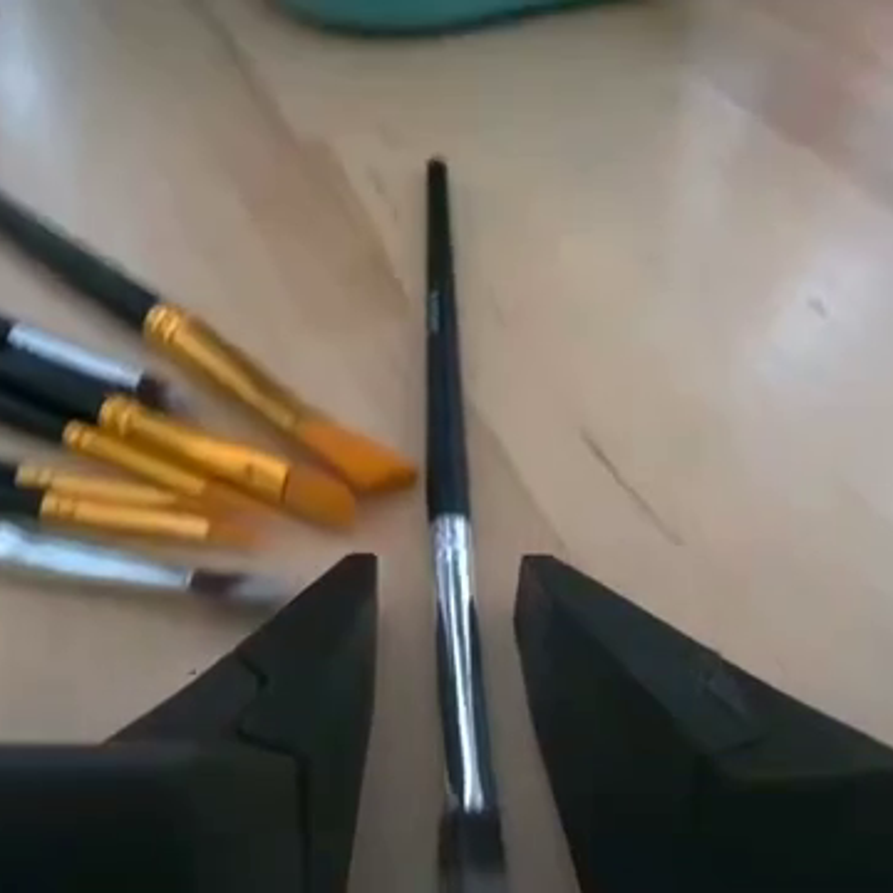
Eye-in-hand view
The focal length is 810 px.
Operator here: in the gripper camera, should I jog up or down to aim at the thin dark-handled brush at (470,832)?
down

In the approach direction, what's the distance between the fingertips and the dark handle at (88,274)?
6.7 cm

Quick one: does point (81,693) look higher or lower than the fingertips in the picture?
lower

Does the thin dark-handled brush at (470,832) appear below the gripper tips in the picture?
yes

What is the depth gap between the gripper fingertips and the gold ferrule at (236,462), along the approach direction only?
2.2 cm

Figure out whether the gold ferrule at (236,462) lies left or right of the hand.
left

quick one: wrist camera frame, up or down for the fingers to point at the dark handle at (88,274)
up

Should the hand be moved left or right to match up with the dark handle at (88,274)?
left

